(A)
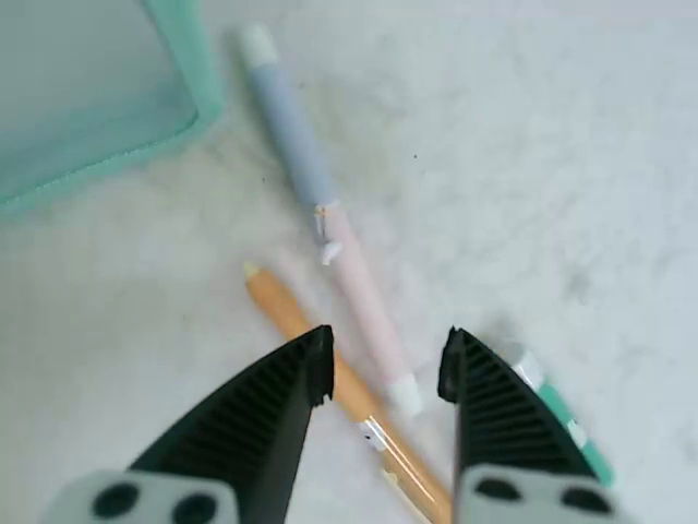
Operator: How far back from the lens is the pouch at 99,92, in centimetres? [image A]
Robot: 15.9 cm.
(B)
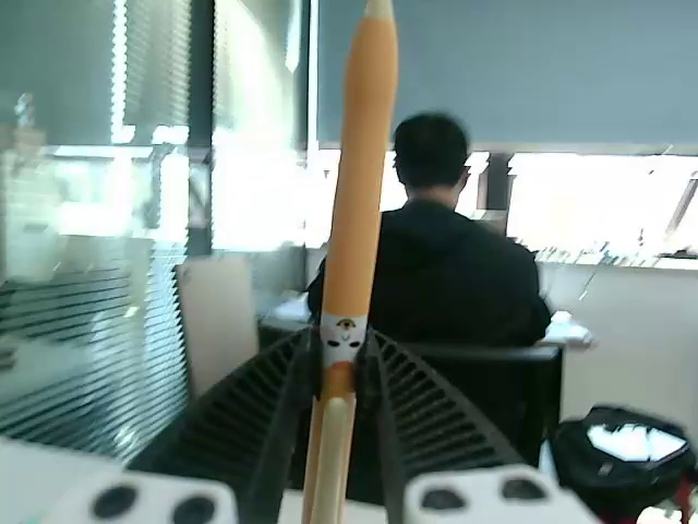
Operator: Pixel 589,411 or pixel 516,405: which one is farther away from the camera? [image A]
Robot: Pixel 589,411.
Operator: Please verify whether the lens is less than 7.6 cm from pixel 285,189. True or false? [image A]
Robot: False.
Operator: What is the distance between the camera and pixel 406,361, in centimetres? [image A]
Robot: 18.0 cm.
